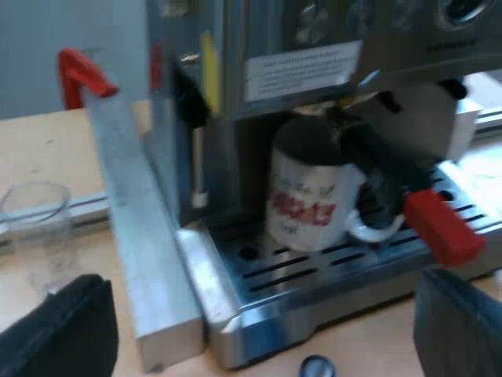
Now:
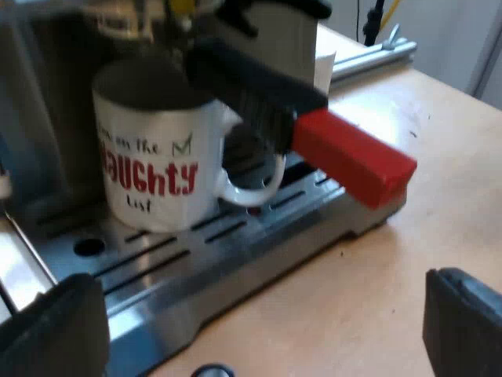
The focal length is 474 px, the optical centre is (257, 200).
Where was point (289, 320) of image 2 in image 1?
[388, 341]
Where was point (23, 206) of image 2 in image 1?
[213, 215]
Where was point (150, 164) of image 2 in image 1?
[301, 200]
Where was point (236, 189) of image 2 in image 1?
[361, 227]
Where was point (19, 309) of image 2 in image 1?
[199, 283]
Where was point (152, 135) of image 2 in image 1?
[307, 180]
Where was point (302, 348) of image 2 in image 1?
[394, 365]
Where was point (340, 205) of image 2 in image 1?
hidden
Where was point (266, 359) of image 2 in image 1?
[363, 365]
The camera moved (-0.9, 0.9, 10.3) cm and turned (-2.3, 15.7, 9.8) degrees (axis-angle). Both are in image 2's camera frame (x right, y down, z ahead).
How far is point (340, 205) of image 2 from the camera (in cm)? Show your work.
In image 1: hidden, so can't triangulate
Depth by eye ~ 37.1 cm
